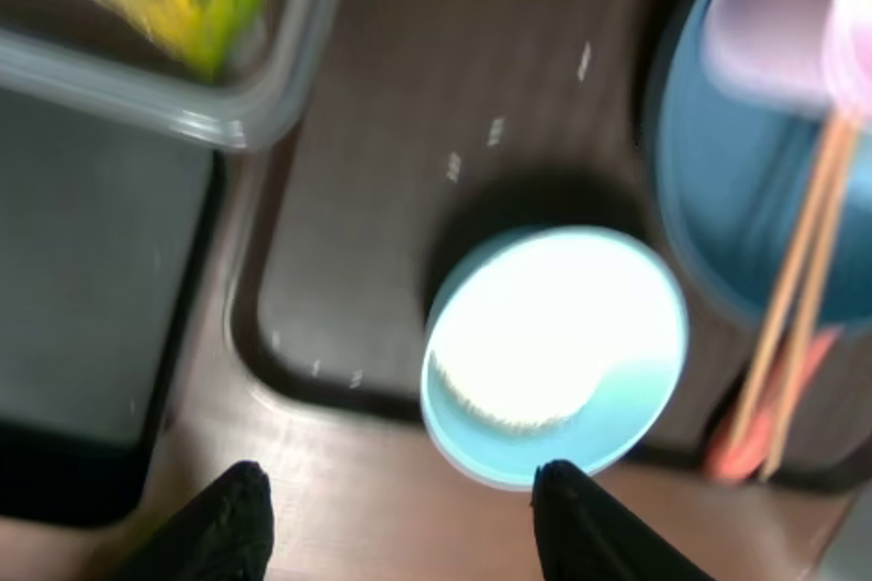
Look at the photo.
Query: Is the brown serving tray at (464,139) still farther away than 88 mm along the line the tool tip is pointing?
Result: Yes
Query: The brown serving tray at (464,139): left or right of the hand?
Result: My answer: right.
